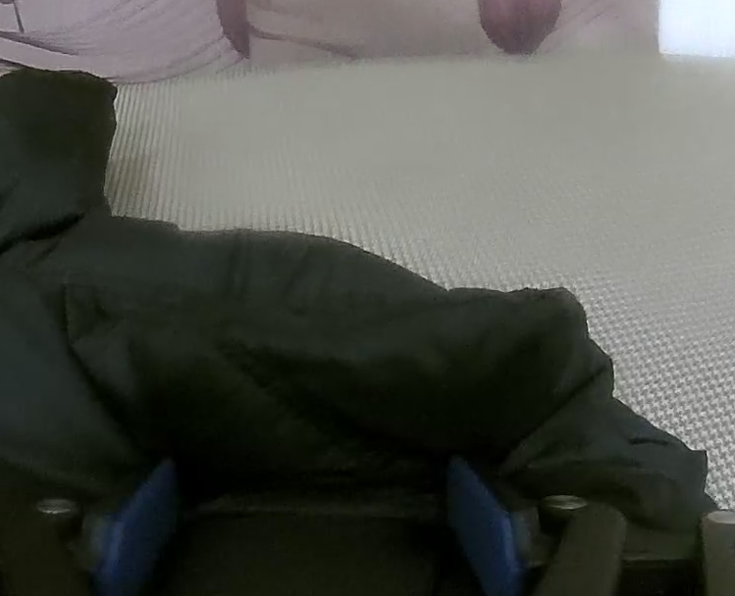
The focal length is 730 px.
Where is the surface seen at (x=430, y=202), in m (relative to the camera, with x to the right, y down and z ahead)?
(0.025, -0.038, 0.286)

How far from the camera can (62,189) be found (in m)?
0.215

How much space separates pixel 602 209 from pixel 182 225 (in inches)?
6.57

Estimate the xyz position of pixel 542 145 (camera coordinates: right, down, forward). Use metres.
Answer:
(0.081, -0.071, 0.327)

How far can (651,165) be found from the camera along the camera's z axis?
12.33 inches

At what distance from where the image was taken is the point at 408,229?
10.64 inches

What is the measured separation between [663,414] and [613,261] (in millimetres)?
75

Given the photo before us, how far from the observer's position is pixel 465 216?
0.278m

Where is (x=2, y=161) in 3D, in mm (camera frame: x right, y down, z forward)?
(-119, -46, 216)

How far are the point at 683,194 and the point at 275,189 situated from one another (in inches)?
6.86

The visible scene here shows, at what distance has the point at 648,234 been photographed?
0.268m

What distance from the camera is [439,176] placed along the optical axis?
0.303 meters

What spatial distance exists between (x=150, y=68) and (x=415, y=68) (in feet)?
0.516

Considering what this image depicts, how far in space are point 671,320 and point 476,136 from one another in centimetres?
14.2

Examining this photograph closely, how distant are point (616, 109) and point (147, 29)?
0.269 m

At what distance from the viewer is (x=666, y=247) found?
262 mm

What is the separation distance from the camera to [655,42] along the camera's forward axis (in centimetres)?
43.6

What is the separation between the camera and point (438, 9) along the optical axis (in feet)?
1.293
